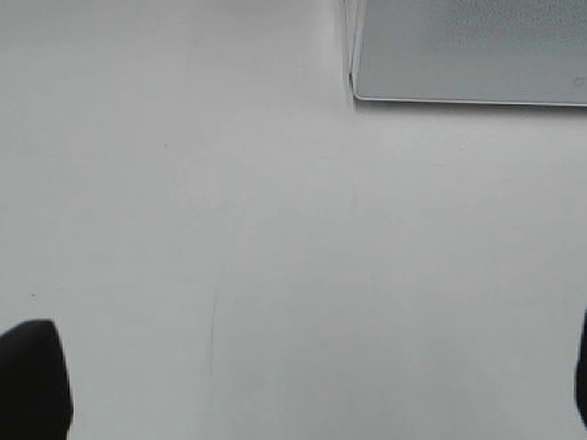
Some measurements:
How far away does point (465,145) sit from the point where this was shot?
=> 0.518m
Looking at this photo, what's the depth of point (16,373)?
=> 0.103m
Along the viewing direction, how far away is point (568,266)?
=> 0.444m
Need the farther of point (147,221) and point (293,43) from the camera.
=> Point (293,43)
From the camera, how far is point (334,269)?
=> 0.440m
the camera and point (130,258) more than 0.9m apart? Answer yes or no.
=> No
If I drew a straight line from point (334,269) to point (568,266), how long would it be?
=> 0.160m
